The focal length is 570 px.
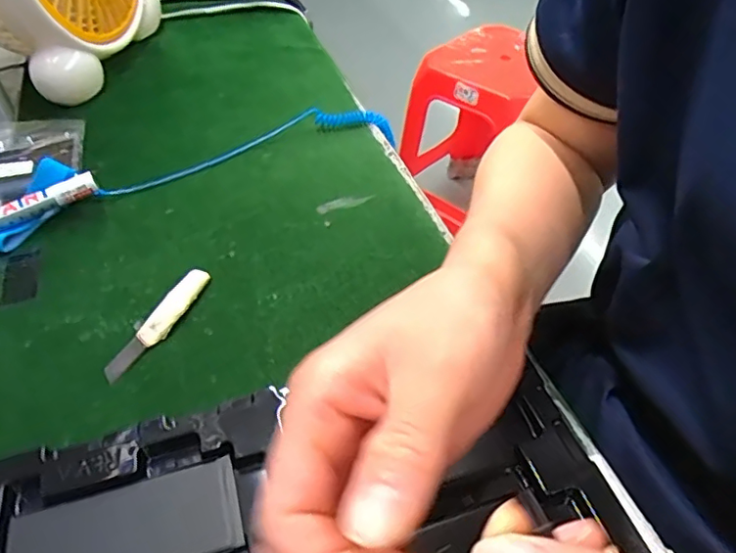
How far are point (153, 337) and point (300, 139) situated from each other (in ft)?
0.731

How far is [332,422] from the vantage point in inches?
6.87

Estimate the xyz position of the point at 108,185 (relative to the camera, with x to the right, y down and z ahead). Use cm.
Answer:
(-19.4, -6.8, 41.7)

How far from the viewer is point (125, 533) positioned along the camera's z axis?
0.251 metres

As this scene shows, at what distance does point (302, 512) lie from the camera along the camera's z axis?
16.1 centimetres

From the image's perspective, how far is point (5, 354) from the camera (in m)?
0.317

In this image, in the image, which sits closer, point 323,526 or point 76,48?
point 323,526

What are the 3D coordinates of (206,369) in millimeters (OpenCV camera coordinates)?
(-91, 52, 315)

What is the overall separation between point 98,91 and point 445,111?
3.291 feet

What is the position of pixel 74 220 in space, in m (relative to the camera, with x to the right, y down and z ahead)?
(-0.211, -0.040, 0.402)

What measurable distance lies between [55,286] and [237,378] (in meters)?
0.144

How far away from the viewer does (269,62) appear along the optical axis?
0.561m

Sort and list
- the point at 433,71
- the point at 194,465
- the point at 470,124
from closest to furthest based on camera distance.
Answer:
the point at 194,465
the point at 433,71
the point at 470,124

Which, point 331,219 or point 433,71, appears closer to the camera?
point 331,219

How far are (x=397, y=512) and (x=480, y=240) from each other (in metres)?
0.126

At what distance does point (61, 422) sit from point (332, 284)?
167 mm

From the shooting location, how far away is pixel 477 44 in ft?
3.910

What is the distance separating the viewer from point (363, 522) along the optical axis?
144mm

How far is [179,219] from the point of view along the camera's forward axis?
402 mm

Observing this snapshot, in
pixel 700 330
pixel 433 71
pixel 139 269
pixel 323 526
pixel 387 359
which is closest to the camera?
pixel 323 526

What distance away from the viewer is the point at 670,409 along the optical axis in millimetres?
279

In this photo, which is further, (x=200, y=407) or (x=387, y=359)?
(x=200, y=407)

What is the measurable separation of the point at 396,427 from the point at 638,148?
18.8 cm
